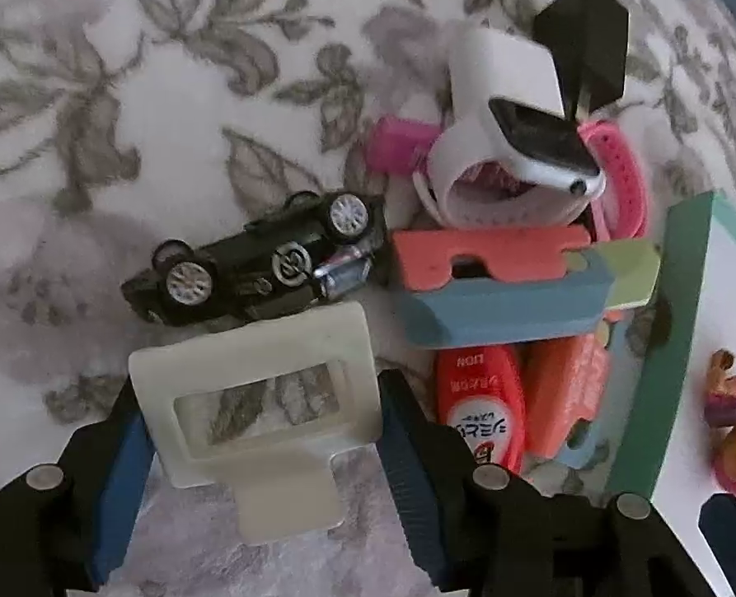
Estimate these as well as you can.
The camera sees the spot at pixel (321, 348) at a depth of 0.107 m.
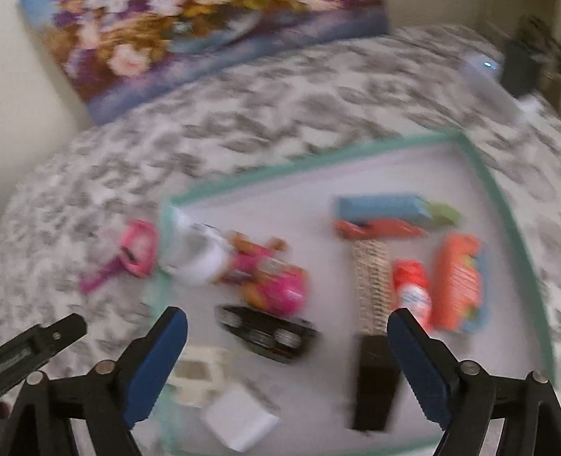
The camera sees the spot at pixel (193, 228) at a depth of 0.225 m.
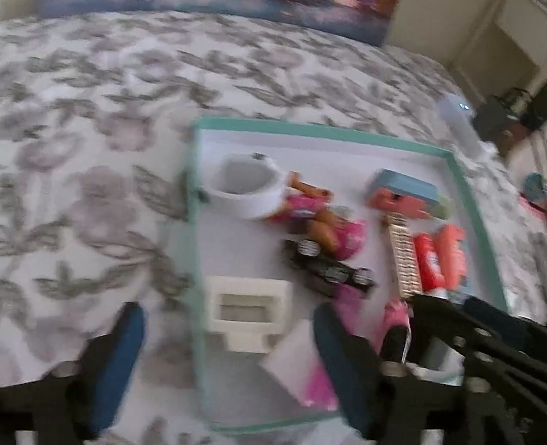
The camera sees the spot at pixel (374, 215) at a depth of 0.282 m.
